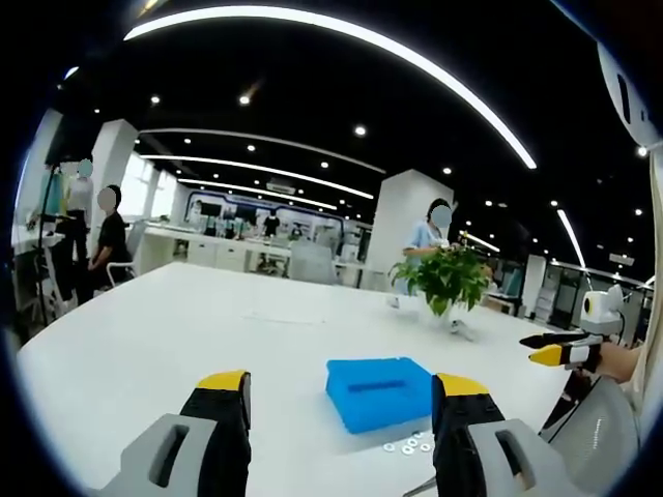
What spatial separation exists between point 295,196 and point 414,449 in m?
5.420

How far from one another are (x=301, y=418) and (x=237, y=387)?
217mm

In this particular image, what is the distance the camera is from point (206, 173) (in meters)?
4.730

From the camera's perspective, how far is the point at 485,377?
0.416 m

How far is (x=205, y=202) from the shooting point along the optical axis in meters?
4.585

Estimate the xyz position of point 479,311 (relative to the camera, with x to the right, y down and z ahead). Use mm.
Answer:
(981, 302, 1354)

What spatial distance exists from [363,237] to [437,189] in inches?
84.27

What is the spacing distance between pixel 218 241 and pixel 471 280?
2598mm

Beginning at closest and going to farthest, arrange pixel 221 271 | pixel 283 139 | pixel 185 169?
pixel 221 271
pixel 283 139
pixel 185 169

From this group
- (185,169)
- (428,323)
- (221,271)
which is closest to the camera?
(428,323)

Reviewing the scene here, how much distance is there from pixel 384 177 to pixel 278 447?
4.487 metres

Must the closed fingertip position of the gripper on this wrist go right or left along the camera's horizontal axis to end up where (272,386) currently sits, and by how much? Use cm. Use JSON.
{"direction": "left", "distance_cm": 11.5}

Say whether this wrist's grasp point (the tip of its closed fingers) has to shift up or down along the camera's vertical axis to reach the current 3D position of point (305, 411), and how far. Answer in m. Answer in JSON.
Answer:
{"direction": "down", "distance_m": 0.142}

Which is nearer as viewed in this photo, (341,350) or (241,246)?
(341,350)

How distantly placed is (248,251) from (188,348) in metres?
2.407

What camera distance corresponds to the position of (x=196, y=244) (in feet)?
7.315

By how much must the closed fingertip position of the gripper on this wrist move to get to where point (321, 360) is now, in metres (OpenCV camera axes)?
(-0.049, 0.127, 0.302)

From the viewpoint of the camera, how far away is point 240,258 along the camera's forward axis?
95.82 inches

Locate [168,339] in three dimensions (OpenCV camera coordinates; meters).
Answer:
(-0.339, 0.134, 0.306)

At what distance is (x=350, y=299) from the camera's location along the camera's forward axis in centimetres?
100.9

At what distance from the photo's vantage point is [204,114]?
223.8cm

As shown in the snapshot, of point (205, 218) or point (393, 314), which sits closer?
point (393, 314)

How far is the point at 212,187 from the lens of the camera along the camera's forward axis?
4.844 meters

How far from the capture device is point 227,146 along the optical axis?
3434 millimetres

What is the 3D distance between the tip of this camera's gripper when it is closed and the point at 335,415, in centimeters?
21.1

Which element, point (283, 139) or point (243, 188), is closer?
point (283, 139)

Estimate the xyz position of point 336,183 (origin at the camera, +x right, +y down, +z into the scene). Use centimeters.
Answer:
(-18.0, -198.7, 480.2)
